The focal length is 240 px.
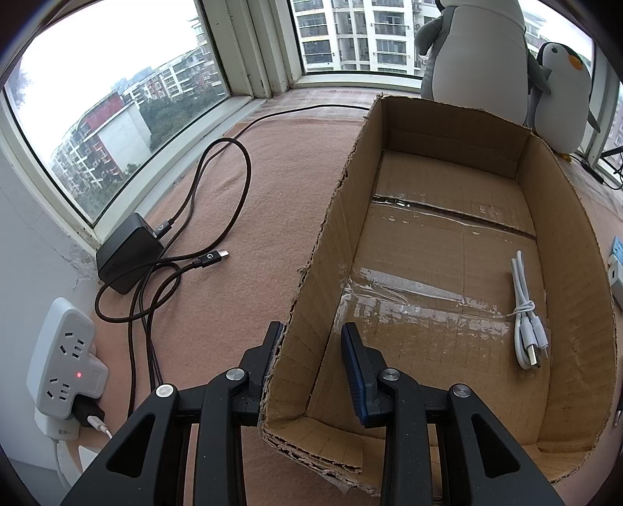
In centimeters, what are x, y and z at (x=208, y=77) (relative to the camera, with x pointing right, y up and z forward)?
(-19.0, 34.2, 30.5)

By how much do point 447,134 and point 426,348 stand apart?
0.195m

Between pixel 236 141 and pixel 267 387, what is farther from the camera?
pixel 236 141

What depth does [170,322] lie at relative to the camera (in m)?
0.157

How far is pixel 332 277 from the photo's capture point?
0.388 ft

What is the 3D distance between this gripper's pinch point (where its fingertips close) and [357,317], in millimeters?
27

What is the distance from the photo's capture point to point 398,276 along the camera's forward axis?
14.6cm

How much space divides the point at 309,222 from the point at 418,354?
0.124 m

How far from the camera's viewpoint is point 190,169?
0.913 ft

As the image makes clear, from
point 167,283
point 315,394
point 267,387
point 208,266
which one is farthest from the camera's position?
point 208,266

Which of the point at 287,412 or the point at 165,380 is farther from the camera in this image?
the point at 165,380

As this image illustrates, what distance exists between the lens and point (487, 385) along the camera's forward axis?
9.7 cm

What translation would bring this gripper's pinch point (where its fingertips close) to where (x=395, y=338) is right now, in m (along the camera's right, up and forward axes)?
(0.047, -0.006, -0.006)

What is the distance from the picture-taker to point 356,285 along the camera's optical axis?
147mm

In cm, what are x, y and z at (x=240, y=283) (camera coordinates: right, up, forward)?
(-5.2, -1.3, 16.6)

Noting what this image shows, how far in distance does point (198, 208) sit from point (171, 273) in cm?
7.7

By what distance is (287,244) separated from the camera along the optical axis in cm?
17.7

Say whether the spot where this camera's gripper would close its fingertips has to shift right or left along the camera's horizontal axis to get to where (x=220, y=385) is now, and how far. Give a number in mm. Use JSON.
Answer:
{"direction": "left", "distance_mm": 31}

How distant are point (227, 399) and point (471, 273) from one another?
158mm

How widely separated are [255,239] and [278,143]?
15.4 centimetres

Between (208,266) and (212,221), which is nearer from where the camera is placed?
(208,266)

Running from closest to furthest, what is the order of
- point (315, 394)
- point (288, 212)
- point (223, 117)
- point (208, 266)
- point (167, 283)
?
point (315, 394)
point (167, 283)
point (208, 266)
point (288, 212)
point (223, 117)

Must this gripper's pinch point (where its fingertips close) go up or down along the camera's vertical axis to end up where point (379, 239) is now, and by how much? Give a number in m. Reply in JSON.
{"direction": "up", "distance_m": 0.053}

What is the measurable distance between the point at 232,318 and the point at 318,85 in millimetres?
460

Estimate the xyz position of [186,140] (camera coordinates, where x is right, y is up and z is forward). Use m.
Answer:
(-0.192, 0.190, 0.291)

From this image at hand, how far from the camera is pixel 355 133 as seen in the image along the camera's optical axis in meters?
0.255

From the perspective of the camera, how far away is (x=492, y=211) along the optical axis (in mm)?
160
